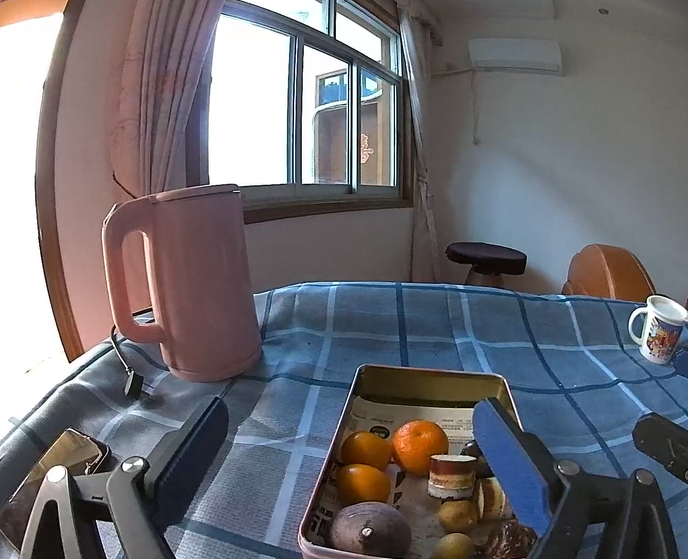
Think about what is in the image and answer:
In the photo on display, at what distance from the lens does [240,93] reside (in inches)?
45.95

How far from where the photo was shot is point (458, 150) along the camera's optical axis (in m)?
2.44

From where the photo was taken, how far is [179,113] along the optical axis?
2.567ft

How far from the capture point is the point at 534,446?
69 mm

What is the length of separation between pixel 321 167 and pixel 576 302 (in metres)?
1.56

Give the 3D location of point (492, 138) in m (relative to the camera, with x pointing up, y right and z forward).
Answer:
(1.213, 1.232, 2.232)

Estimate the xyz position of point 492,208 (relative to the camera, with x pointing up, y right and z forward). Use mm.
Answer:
(624, 1248, 2394)

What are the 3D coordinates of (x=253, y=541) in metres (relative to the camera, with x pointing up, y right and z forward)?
(-0.174, -0.063, 0.149)

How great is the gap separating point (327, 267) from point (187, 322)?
141.9cm

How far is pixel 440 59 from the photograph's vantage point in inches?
87.96

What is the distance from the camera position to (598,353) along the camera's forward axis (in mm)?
371

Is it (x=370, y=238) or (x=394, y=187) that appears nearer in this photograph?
(x=370, y=238)

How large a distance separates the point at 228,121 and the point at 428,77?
191.8 cm

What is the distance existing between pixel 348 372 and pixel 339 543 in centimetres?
23.9

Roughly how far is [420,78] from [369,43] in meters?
0.49

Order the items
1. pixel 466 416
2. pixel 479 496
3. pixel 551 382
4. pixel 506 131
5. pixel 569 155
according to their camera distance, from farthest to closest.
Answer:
pixel 506 131, pixel 569 155, pixel 551 382, pixel 466 416, pixel 479 496

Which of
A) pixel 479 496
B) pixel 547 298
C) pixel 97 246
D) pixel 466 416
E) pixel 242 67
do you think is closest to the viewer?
pixel 479 496

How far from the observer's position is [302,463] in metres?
0.23

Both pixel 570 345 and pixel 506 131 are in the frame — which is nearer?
pixel 570 345

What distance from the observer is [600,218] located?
182.6 cm

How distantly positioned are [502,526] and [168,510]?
19.2cm

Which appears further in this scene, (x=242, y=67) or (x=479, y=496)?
(x=242, y=67)

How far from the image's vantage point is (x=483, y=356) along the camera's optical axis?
14.75 inches
